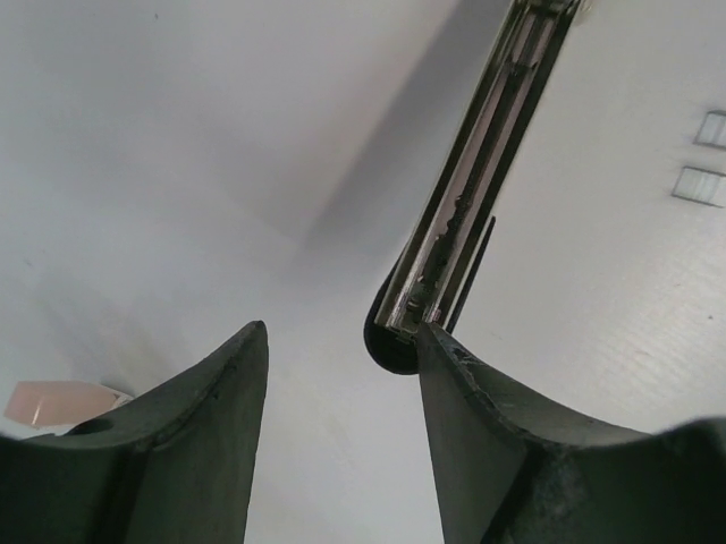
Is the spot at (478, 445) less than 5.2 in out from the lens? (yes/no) Yes
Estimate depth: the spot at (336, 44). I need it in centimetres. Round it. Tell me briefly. The spot at (336, 44) has a depth from the camera of 22 cm.
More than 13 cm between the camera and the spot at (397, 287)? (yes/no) Yes
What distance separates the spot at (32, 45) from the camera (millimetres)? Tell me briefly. The spot at (32, 45) is at a depth of 251 mm.
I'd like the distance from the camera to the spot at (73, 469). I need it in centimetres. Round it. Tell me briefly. In this image, the depth of the spot at (73, 469) is roughly 4 cm.
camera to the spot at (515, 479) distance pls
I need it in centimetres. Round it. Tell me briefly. The spot at (515, 479) sits 6 cm from the camera.
